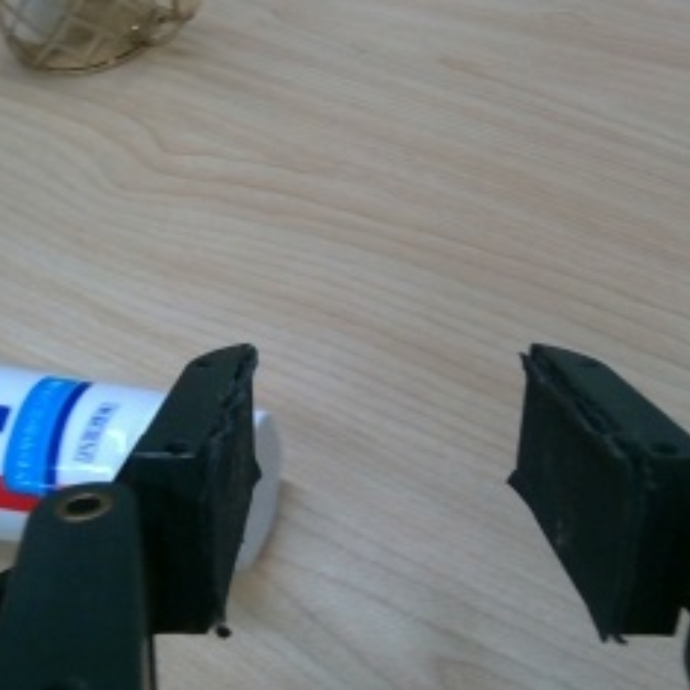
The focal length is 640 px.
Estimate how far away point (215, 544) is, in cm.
7.8
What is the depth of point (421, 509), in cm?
16.6
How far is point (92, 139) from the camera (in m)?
0.261
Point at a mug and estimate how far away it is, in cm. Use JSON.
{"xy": [92, 33], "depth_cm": 27.7}
